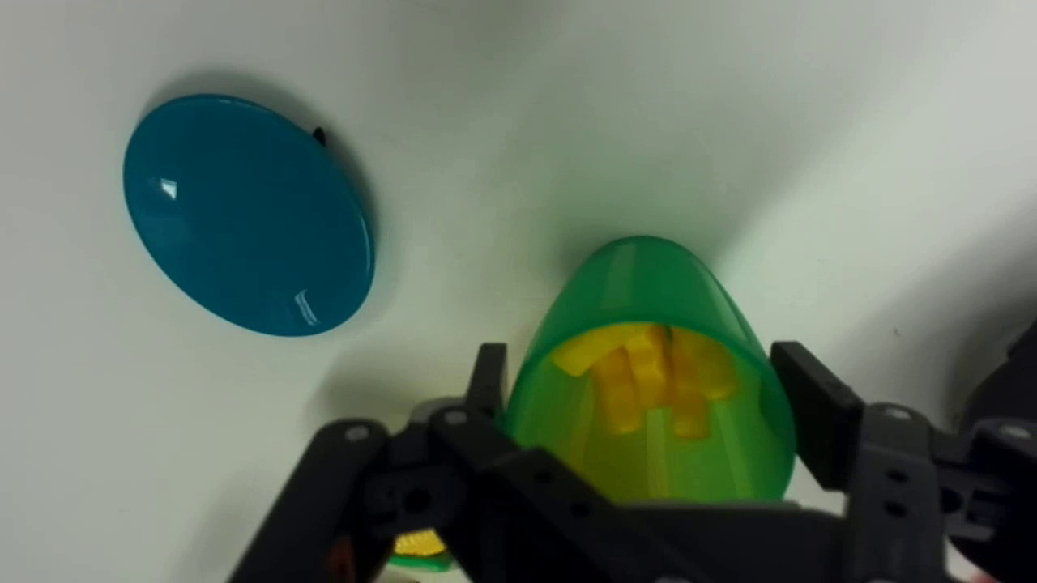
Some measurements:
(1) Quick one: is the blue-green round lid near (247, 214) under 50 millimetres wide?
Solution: no
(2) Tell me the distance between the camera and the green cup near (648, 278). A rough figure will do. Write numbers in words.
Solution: one hundred sixty-two millimetres
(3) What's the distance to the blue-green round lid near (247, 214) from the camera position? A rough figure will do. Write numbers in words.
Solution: two hundred seventeen millimetres
